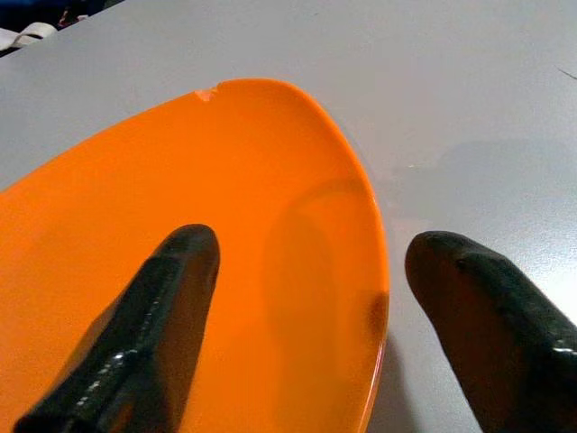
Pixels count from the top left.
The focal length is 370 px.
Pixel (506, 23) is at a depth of 0.21 m.
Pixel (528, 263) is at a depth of 0.12 m.
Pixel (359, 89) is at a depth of 0.20 m.
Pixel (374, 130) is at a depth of 0.17 m.
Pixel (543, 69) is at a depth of 0.18 m.
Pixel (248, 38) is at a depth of 0.28 m.
